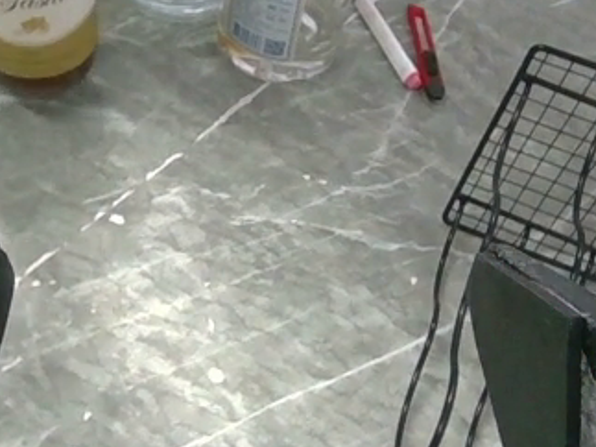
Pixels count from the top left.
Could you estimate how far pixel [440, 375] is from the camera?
approx. 0.448 m
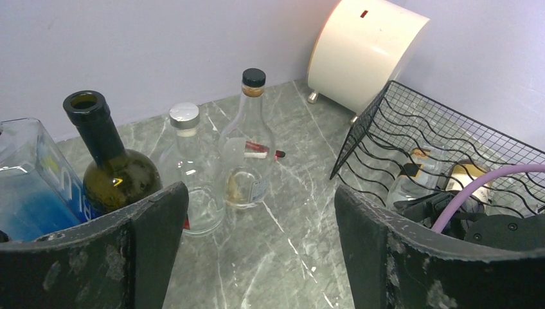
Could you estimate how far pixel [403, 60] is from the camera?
approx. 0.577 m
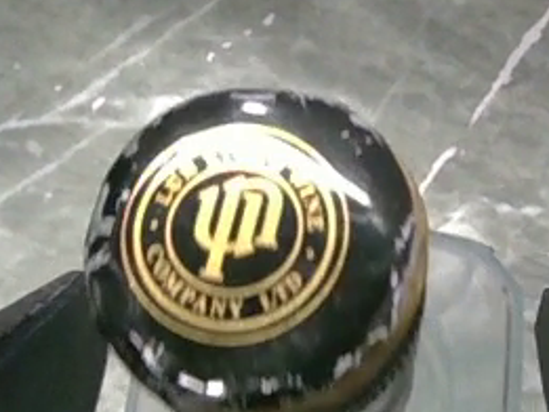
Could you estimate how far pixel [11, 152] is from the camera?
approx. 0.397 m
